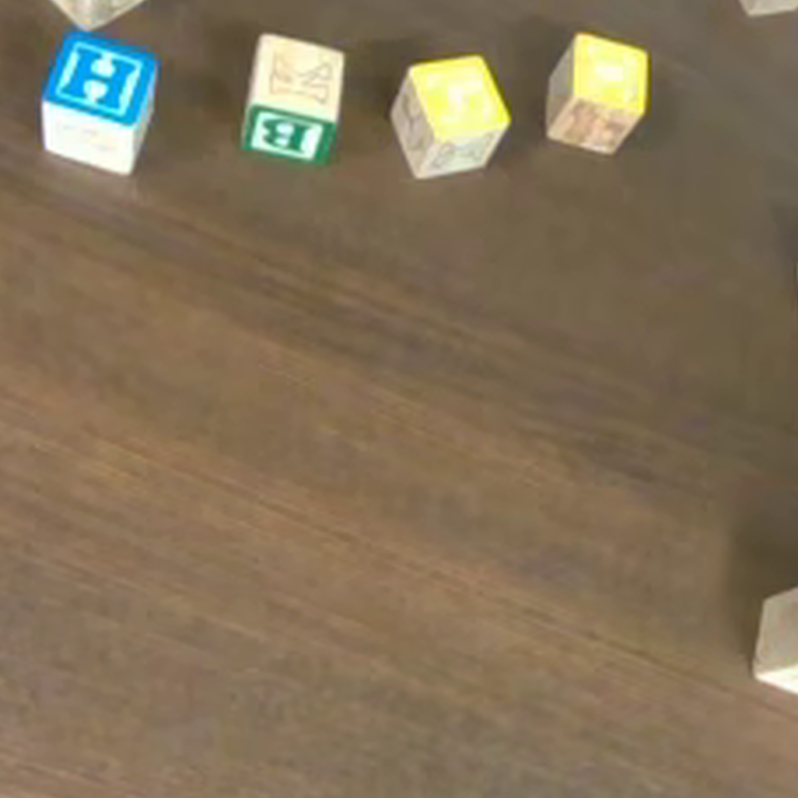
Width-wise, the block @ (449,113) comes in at 42 millimetres.
